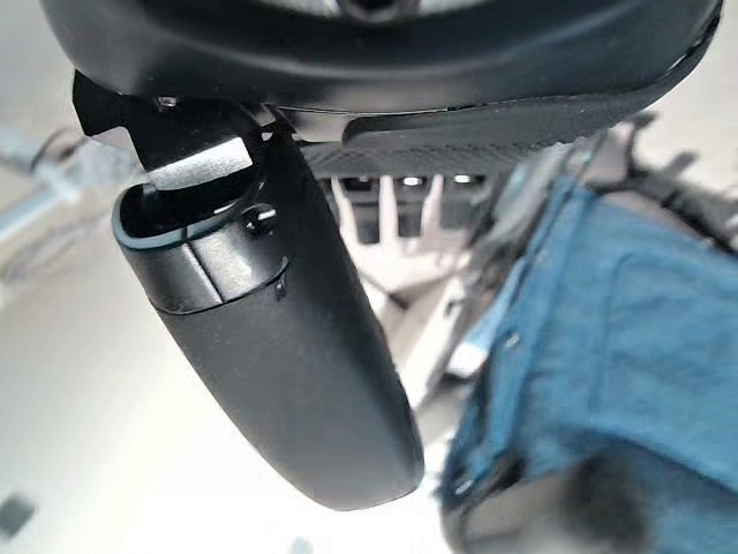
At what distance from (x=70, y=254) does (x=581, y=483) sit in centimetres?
106.1

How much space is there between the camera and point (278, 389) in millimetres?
78

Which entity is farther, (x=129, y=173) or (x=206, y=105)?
(x=129, y=173)

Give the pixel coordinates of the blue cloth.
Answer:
(624, 334)

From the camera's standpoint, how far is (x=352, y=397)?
3.18 inches

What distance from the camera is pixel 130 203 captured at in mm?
63

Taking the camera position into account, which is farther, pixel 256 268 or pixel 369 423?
pixel 369 423

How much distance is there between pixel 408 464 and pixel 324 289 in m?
0.06

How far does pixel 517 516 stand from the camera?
233 millimetres

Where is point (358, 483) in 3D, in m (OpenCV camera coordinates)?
(-0.003, 0.053, 0.095)

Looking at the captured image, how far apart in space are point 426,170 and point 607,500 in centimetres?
22.1

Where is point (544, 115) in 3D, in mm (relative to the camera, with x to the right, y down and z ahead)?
(30, -29, 59)

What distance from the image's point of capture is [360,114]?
6.1cm

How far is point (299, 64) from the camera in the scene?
1.87 inches

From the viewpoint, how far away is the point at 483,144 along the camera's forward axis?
6.9cm

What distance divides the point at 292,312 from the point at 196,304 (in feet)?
0.06

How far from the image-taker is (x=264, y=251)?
0.06m
